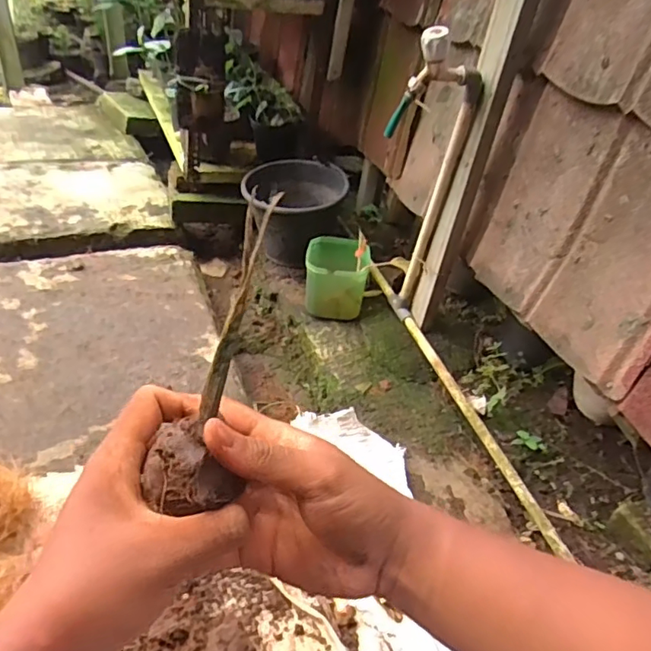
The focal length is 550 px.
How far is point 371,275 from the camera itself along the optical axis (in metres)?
1.47

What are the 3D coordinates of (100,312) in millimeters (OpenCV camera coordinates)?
(-541, -30, 1314)

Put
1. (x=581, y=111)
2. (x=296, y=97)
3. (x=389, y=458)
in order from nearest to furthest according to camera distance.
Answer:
(x=581, y=111), (x=389, y=458), (x=296, y=97)

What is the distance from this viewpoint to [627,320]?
86.2cm

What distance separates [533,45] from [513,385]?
28.31 inches

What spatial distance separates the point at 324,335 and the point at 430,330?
0.26 meters

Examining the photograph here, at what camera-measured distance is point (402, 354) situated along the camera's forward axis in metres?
1.31

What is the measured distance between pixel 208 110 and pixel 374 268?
0.60m

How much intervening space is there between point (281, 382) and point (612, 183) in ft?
2.94

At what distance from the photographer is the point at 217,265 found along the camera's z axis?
69.29 inches

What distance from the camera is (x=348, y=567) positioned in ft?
1.00

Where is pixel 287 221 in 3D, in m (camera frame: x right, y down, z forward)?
(-0.110, -0.296, 1.565)

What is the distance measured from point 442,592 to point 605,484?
964mm

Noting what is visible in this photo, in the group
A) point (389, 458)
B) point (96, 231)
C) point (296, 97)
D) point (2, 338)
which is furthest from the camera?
point (296, 97)

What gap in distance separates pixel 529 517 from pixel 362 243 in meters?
0.70

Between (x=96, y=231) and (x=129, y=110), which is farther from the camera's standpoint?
(x=129, y=110)

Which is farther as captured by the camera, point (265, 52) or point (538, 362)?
point (265, 52)

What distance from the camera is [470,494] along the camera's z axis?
1038mm

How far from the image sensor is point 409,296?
1335mm

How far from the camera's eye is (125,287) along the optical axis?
1401 millimetres

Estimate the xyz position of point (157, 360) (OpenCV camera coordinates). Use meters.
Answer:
(-0.370, 0.078, 1.204)

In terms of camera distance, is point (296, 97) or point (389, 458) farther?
point (296, 97)

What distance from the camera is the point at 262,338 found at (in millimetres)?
1559
